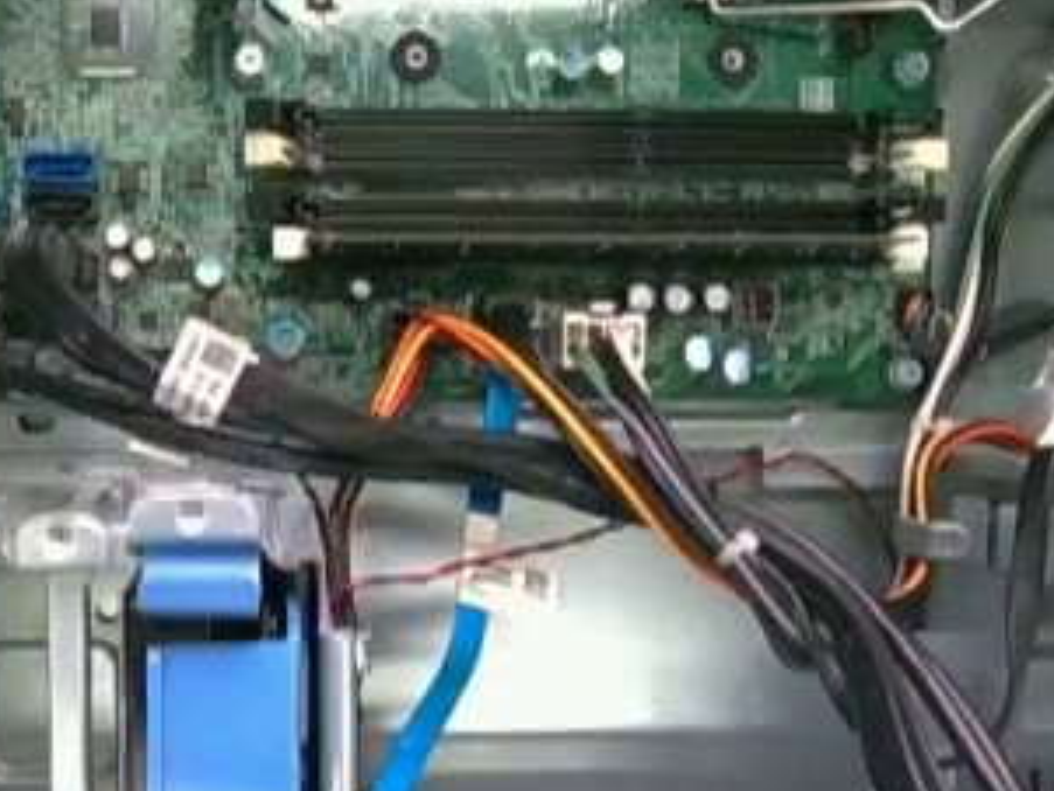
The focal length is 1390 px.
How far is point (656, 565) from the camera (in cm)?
35.5
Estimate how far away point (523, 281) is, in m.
0.324
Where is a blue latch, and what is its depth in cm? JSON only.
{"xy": [229, 666], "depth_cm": 19.2}
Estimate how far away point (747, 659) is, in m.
0.358
